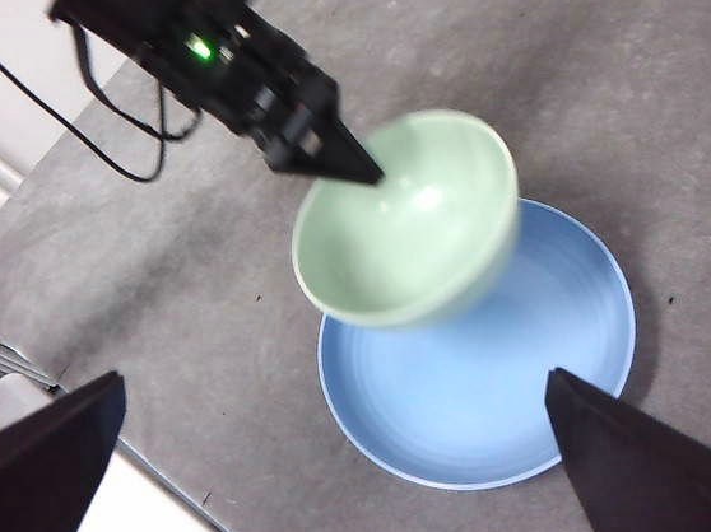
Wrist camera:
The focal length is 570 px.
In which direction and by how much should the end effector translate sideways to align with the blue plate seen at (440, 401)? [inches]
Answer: Roughly 2.6 inches right for the blue plate seen at (440, 401).
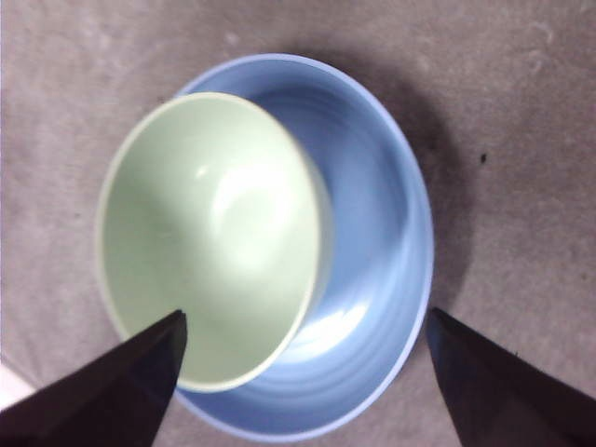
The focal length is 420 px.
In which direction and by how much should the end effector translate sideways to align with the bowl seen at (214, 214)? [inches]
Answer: Roughly 2.2 inches left for the bowl seen at (214, 214).
